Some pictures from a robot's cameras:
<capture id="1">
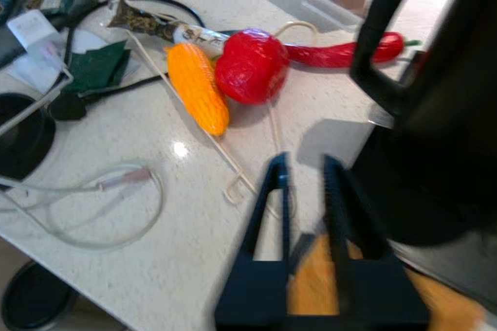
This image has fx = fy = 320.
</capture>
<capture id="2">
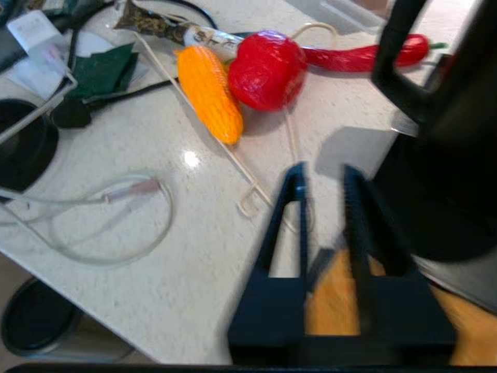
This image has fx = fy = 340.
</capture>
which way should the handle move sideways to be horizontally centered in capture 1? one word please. left
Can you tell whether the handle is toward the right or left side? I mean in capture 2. right
